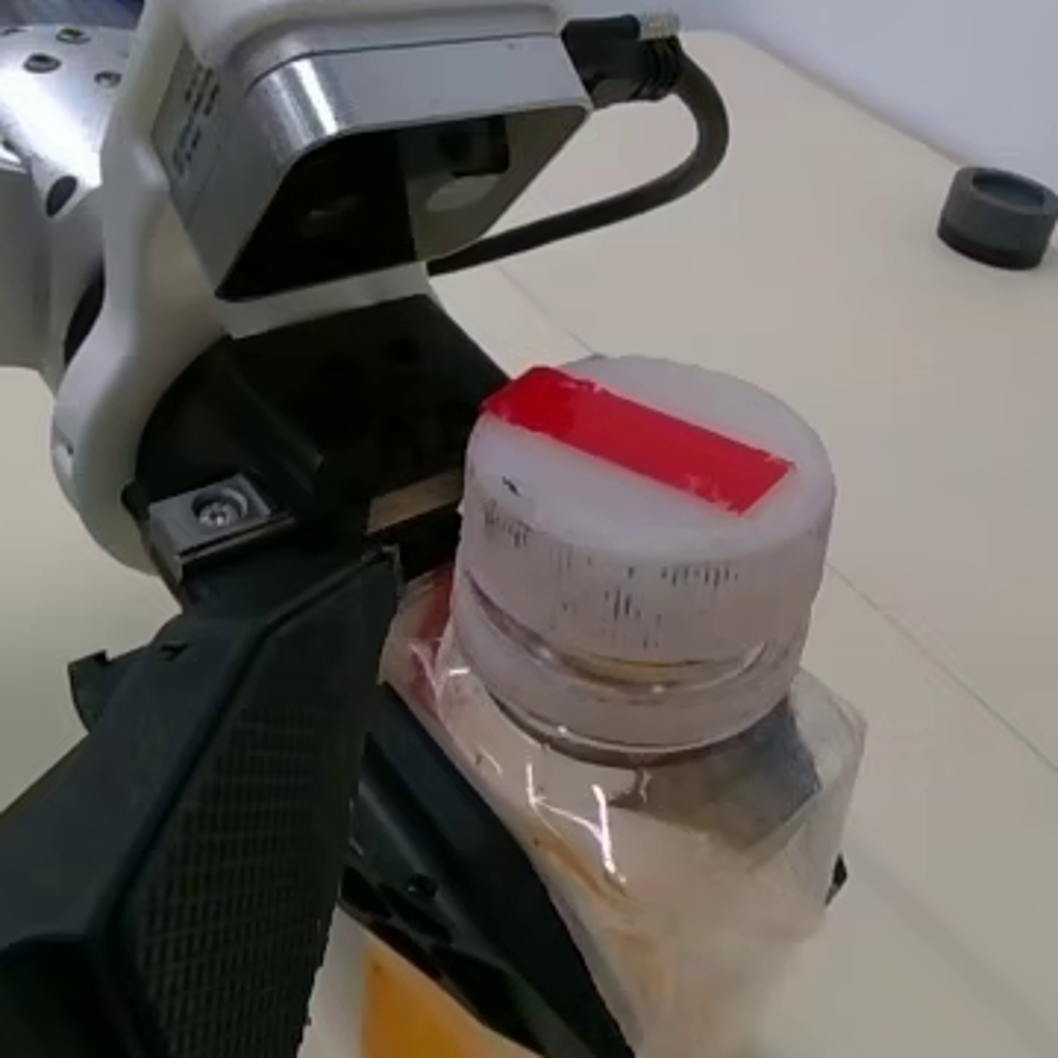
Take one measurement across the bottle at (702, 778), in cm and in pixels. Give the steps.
True size ≈ 4.6 cm
Edge pixels: (462, 765), (849, 787)
Apparent size = √((849 − 462)² + (787 − 765)²) = 388 px
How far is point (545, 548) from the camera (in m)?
0.109
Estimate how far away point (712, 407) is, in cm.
12.7
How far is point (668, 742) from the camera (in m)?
0.120
